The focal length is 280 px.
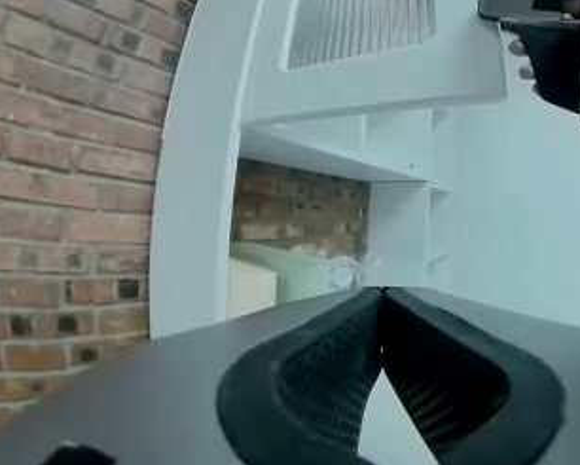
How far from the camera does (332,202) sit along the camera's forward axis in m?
0.979

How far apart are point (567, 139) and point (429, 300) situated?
1425mm

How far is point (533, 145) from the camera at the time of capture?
0.942 metres

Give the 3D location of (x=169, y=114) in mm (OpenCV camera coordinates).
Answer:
(-230, -200, 506)

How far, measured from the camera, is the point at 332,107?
0.243m

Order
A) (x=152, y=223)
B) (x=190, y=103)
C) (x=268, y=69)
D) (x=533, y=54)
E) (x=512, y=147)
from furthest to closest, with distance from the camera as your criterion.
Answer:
(x=512, y=147) → (x=152, y=223) → (x=190, y=103) → (x=268, y=69) → (x=533, y=54)

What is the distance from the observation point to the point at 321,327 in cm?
8.9

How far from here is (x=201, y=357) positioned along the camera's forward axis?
0.080 metres

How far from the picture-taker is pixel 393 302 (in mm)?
103

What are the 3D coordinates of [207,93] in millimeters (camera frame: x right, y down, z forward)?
(-130, -193, 399)

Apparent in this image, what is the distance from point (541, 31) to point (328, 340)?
23.1 centimetres

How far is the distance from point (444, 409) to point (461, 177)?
138.1 centimetres

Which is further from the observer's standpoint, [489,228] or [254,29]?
[489,228]

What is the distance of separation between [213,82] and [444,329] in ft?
1.391

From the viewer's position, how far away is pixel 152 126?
55.5 cm

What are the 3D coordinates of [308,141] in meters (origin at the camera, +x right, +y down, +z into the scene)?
(0.024, -0.138, 0.429)

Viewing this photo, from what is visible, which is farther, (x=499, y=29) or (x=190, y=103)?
(x=190, y=103)

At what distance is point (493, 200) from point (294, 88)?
4.056 feet

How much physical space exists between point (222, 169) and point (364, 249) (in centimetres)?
89.9

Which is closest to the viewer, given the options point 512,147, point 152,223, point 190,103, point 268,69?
point 268,69

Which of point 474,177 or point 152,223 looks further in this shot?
point 474,177

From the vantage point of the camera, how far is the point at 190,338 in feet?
0.295

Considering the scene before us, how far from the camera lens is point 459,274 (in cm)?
124.4
